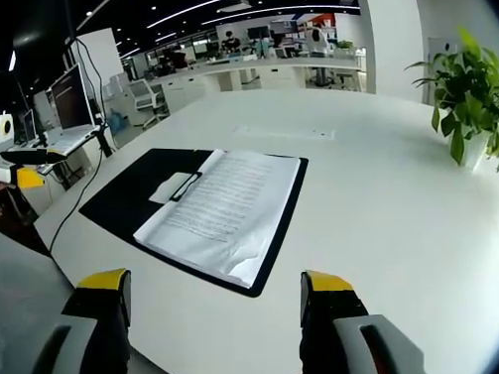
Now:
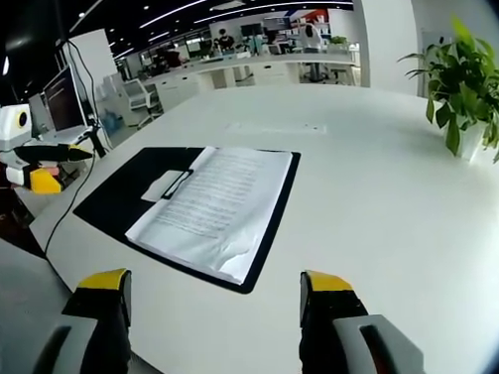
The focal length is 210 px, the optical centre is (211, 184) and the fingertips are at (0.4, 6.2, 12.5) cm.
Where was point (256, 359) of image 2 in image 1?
[262, 361]
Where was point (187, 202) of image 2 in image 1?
[195, 205]
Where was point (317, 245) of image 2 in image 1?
[324, 250]
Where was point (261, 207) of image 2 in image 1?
[269, 212]
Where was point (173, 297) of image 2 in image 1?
[179, 298]
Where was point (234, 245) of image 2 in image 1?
[243, 249]
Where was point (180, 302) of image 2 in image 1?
[186, 303]
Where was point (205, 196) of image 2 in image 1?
[214, 200]
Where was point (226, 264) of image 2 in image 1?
[236, 268]
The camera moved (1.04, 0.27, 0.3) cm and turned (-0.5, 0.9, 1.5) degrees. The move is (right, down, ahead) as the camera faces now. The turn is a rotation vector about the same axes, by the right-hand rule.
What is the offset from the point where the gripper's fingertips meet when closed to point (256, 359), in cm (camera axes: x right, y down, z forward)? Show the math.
In image 1: (262, 361)
Lens distortion: too large to triangulate
Depth ≈ 15.2 cm
Right of the camera ≈ 4.5 cm
Down from the camera ≈ 17.6 cm
Offset = (right, down, depth) - fingertips = (4.5, 17.6, 15.2) - (0.4, 6.2, 12.5) = (4.1, 11.4, 2.7) cm
Is that point where the fingertips would close? no
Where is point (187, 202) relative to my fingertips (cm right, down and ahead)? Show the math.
In image 1: (195, 205)
Lens distortion: small
Corrected for the turn = (195, 205) rotated by (0.5, -0.9, -1.5) degrees = (192, 204)
Disparity in x = 192 - 187 = 5 px, too small to triangulate
Depth ≈ 36.2 cm
Right of the camera ≈ -4.3 cm
Down from the camera ≈ 3.2 cm
Offset = (right, down, depth) - fingertips = (-4.3, 3.2, 36.2) - (0.4, 6.2, 12.5) = (-4.7, -3.0, 23.7) cm
Is that point where the fingertips would close? no
